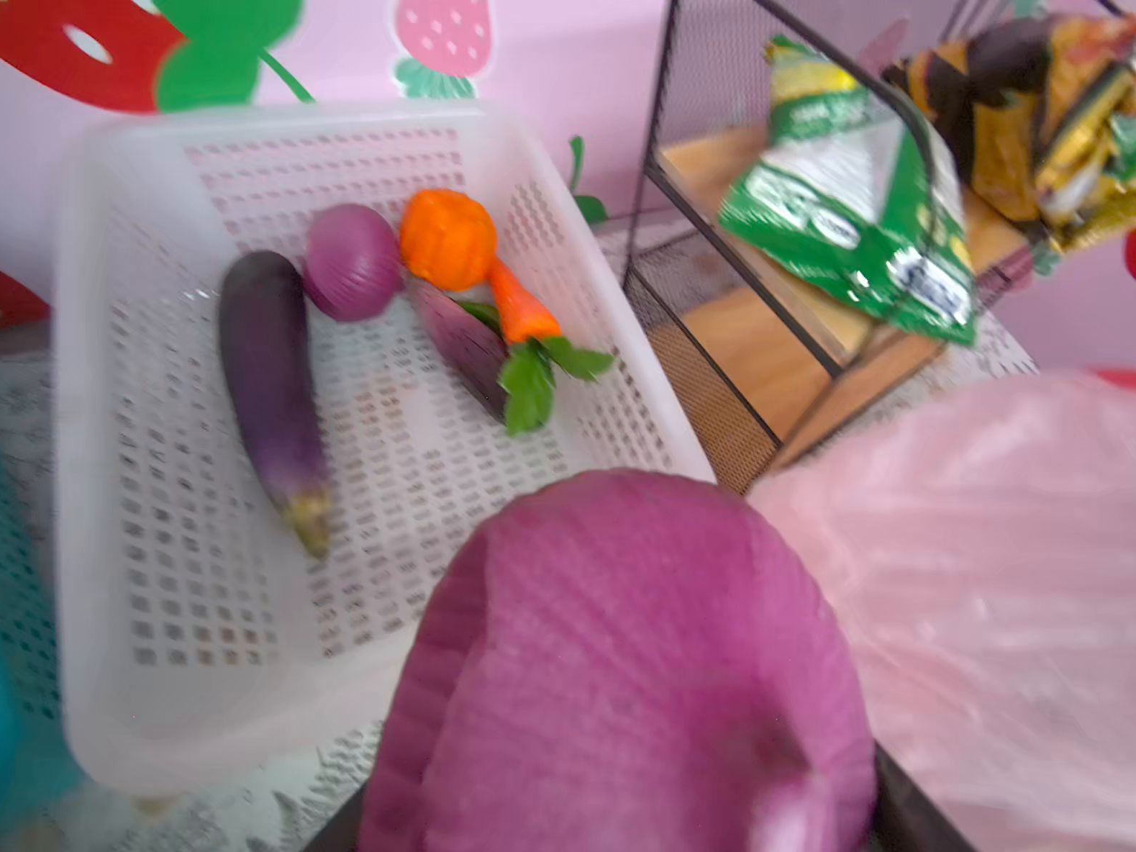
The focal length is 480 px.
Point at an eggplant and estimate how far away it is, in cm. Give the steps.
Position in the image: (264, 328)
Opposite edges: (251, 252), (291, 526)
Size in pixels = √((291 − 251)² + (526 − 252)²) = 277 px
Physical size ≈ 17.8 cm
Depth = focal length × physical size ÷ size in pixels = 480 × 17.8 ÷ 277 = 30.8 cm
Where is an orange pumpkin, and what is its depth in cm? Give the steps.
Position in the image: (446, 223)
Opposite edges: (427, 281), (468, 196)
Size in pixels = √((468 − 427)² + (281 − 196)²) = 94 px
Physical size ≈ 6.5 cm
Depth = focal length × physical size ÷ size in pixels = 480 × 6.5 ÷ 94 = 33.2 cm
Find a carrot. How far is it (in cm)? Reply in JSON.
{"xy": [527, 322], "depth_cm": 31.6}
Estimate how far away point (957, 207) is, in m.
0.235
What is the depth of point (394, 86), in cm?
33.7
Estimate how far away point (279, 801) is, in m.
0.246
